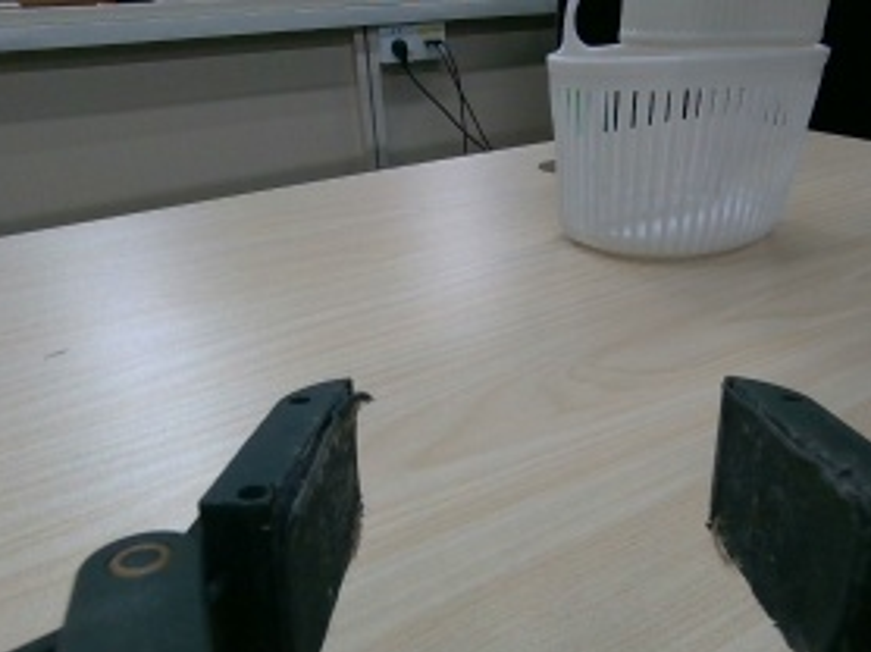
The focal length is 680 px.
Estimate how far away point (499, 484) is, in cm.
20.3
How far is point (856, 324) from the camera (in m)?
0.287
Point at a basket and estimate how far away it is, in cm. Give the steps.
Position in the image: (687, 155)
Edges: (555, 122), (796, 162)
Span in the image = sqrt((796 - 555)**2 + (162 - 122)**2) = 244 px
Actual span ~ 12.4 cm
Depth = focal length * actual span / span in the image = 680 * 12.4 / 244 = 34.6 cm
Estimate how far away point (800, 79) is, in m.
0.317
